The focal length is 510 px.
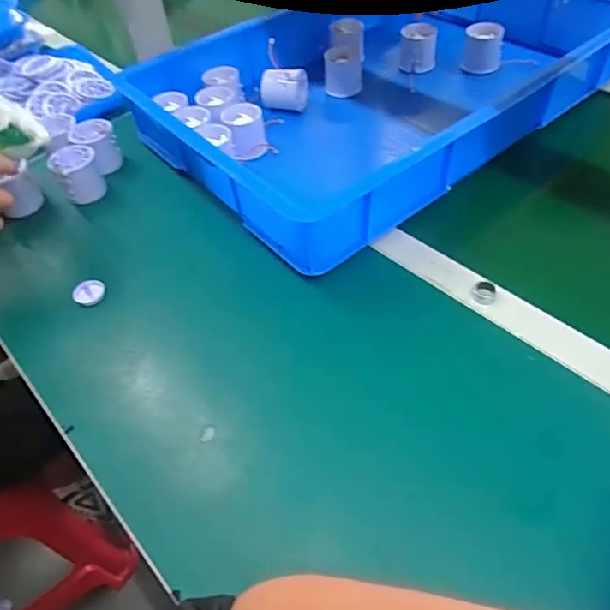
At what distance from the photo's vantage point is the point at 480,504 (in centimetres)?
39.8

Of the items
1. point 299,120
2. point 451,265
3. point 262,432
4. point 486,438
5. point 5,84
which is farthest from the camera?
point 5,84

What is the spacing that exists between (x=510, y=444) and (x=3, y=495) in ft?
2.50

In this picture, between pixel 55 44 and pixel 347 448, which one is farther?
pixel 55 44

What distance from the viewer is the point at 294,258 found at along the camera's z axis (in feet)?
1.74

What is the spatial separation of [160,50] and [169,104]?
0.09 meters

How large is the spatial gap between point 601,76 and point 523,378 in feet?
1.61

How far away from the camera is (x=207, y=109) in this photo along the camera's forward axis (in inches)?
25.58

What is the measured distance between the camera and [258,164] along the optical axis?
642 millimetres

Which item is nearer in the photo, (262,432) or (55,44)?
(262,432)

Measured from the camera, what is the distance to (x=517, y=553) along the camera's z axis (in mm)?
361

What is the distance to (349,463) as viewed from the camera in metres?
0.44

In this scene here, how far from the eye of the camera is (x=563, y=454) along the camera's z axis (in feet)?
1.30

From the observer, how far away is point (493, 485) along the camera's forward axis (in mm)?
402

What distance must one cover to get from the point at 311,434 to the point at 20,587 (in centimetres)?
102.2

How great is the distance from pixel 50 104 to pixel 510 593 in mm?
817

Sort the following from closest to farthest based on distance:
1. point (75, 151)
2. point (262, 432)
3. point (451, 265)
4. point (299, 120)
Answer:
point (262, 432)
point (451, 265)
point (75, 151)
point (299, 120)

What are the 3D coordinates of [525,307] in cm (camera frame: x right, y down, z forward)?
(20.8, 0.2, 48.4)

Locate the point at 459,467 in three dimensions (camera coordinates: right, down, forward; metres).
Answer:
(0.127, 0.133, 0.420)

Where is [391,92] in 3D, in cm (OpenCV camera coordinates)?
(12.5, -31.0, 74.7)

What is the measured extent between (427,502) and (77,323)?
0.37m

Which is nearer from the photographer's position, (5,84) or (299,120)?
(299,120)

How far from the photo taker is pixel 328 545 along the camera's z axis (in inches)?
15.54
